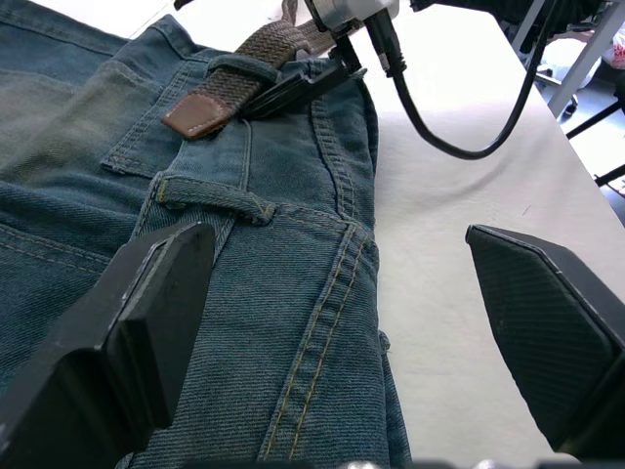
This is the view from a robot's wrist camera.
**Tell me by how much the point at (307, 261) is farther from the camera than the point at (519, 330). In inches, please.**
3.9 inches.

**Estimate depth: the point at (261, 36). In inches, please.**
10.1 inches.

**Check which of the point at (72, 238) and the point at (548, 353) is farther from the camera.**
The point at (72, 238).

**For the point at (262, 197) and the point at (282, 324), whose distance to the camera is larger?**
The point at (262, 197).

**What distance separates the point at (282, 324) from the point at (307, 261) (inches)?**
1.3 inches.

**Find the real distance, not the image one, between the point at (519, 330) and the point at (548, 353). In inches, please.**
0.4 inches.

